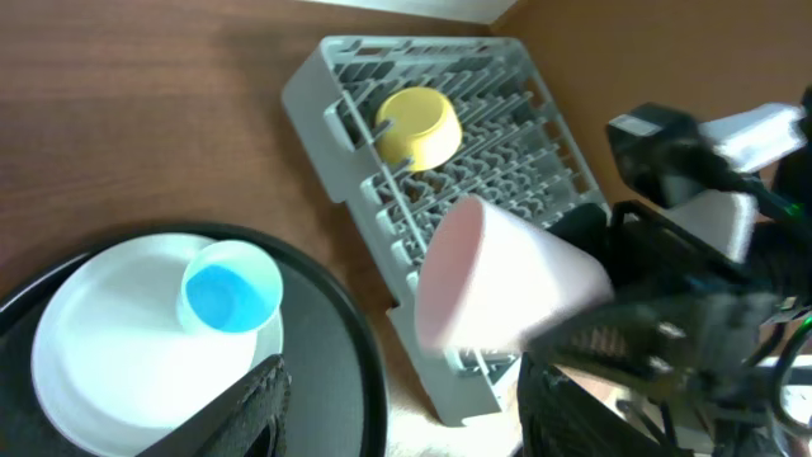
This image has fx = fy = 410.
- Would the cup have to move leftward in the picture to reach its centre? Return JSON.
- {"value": "no"}
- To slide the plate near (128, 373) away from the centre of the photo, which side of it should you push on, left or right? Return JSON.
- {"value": "right"}
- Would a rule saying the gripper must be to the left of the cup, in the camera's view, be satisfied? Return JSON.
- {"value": "no"}
